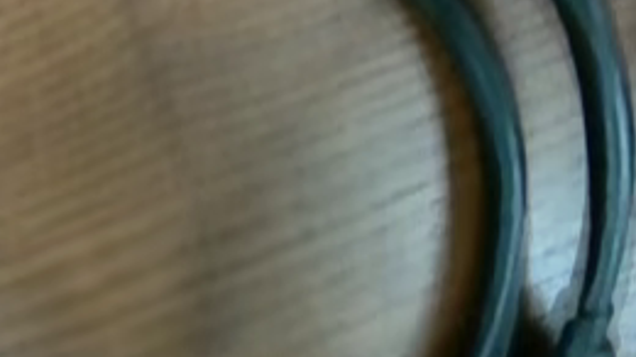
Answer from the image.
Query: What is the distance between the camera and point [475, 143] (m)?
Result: 0.114
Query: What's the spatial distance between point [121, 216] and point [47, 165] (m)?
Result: 0.011
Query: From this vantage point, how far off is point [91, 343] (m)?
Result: 0.100
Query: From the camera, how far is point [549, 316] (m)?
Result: 0.129
